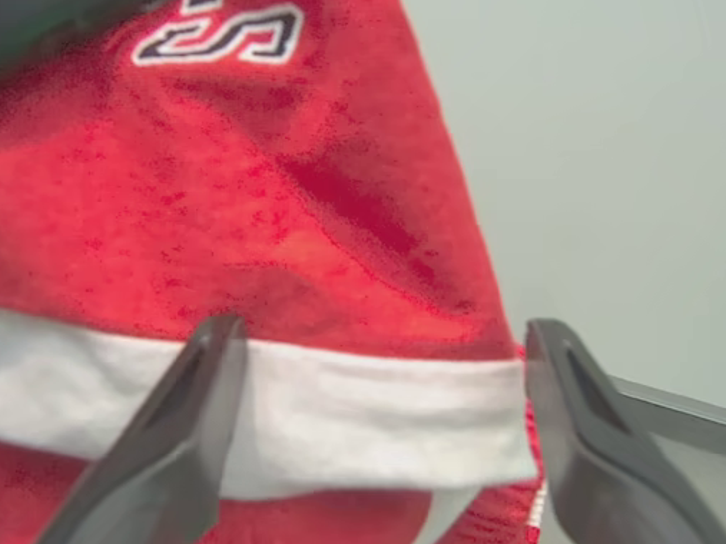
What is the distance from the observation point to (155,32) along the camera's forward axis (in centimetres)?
11.8

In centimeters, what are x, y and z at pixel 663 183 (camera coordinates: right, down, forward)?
(26.2, -7.6, 61.3)

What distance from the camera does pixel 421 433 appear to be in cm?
11.9

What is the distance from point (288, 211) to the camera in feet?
0.389

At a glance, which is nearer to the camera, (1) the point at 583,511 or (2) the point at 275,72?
(1) the point at 583,511

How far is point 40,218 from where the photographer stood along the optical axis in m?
0.115

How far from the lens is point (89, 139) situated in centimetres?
11.8

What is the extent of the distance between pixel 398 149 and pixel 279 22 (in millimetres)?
29

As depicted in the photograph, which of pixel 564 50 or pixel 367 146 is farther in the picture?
pixel 564 50

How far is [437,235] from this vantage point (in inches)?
4.56

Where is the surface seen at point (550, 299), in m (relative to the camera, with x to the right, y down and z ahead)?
(0.194, 0.030, 0.728)

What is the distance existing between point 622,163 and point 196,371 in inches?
23.40

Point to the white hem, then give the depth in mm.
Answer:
[302,418], 118 mm

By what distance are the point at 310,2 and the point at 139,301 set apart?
57 mm

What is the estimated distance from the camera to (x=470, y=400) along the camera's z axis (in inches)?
4.66

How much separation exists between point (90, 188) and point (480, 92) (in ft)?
1.927

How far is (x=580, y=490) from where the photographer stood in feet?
0.277

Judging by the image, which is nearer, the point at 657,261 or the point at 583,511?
the point at 583,511
